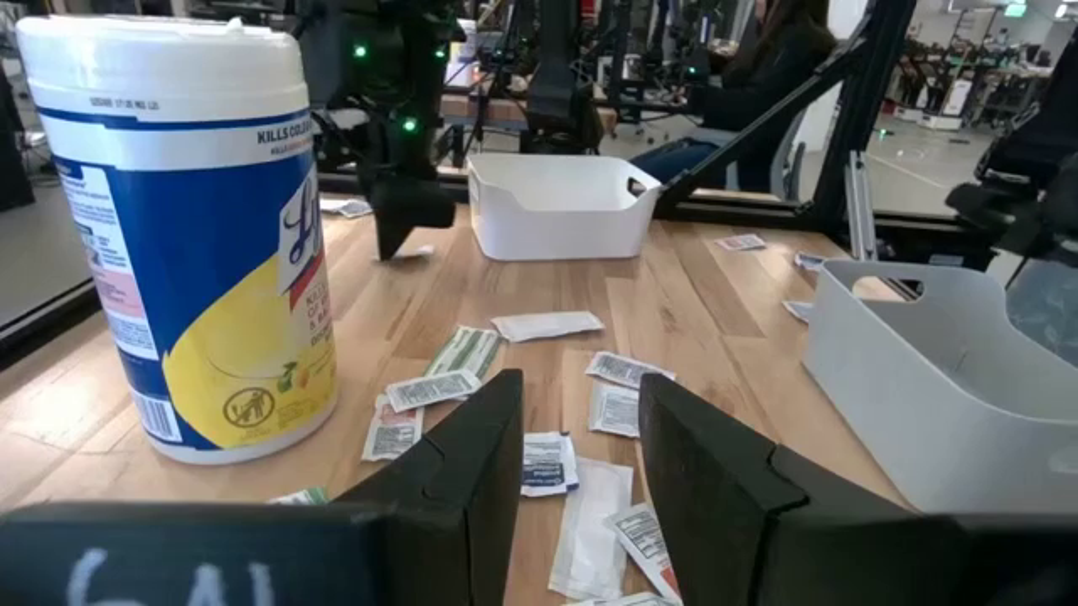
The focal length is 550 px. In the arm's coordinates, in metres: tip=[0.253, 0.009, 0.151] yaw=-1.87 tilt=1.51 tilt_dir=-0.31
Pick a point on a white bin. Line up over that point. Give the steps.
White bin: pixel (952, 394)
Where the gripper would land: below the image
Offset right in the image: about 0.199 m
Offset up in the image: about 0.138 m
Image right, in the arm's axes = (cos(yaw), sin(yaw)) = (cos(-1.87), sin(-1.87)) = (-0.295, -0.956)
Image up, in the arm's axes = (-sin(yaw), cos(yaw)) = (0.956, -0.295)
Move = offset right * image right + offset up * image up = 0.199 * (-0.295, -0.956) + 0.138 * (0.956, -0.295) = (0.073, -0.231) m
Target = tip + move = (0.253, 0.009) + (0.073, -0.231) = (0.326, -0.222) m
Length of the move = sqrt(0.073^2 + (-0.231)^2) = 0.242 m
Lined up before moving (within 0.02 m)? 0.242 >= 0.02, so no
